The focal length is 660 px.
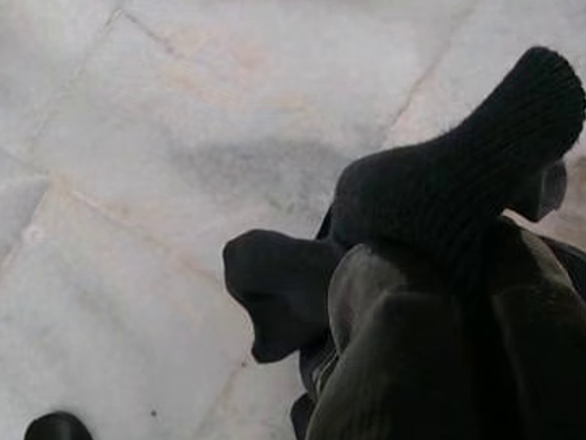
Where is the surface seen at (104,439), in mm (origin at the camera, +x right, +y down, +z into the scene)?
(-187, 220, 661)

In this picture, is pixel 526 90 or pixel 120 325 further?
pixel 120 325

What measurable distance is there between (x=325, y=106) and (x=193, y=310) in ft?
0.820

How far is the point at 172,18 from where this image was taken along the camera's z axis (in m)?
0.726

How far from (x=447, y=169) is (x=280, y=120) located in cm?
62.0

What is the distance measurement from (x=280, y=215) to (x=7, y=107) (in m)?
0.318

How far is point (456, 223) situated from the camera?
0.254 feet

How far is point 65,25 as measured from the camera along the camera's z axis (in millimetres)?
741

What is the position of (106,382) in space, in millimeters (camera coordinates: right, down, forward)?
(-187, 164, 671)

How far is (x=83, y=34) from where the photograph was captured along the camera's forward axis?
73.7 cm

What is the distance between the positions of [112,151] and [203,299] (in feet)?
0.605

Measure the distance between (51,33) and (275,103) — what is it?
25.8cm

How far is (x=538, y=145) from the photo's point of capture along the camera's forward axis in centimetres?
8.1

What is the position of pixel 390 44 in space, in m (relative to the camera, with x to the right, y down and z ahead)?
(0.104, -0.184, 0.694)

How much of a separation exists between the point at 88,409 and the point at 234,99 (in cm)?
35.0

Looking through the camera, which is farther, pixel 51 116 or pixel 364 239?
pixel 51 116

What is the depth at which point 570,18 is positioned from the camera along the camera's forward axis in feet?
2.222

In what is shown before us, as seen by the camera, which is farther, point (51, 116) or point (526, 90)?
point (51, 116)

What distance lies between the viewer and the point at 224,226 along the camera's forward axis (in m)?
0.681

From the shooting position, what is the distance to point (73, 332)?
2.242 feet

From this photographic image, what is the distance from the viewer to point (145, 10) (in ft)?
2.401
